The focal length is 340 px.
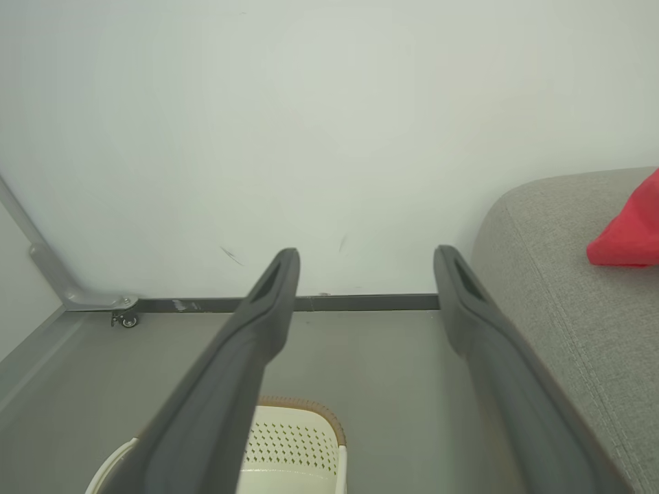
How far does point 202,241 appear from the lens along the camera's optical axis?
2.440 ft

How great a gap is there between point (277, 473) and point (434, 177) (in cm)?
52.2

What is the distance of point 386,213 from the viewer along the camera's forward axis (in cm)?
61.1

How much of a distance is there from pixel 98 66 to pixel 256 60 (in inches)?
10.96

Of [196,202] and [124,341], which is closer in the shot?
[196,202]

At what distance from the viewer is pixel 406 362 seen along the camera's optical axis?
2.095ft

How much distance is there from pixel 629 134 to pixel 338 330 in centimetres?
60.3

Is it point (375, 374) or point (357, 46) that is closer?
point (357, 46)

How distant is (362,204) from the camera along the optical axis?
60.9 cm

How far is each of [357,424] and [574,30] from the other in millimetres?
642

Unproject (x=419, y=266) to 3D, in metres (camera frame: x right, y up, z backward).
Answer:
(0.177, -0.038, -0.666)

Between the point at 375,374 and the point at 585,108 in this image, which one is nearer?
the point at 585,108

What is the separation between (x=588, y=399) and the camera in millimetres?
225

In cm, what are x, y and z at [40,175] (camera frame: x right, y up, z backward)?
(-60.7, 15.1, -72.5)

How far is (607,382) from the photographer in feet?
0.724

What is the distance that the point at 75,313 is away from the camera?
91.2 cm

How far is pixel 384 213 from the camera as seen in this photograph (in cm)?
61.2

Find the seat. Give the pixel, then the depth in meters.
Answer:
(595, 309), 0.260 meters
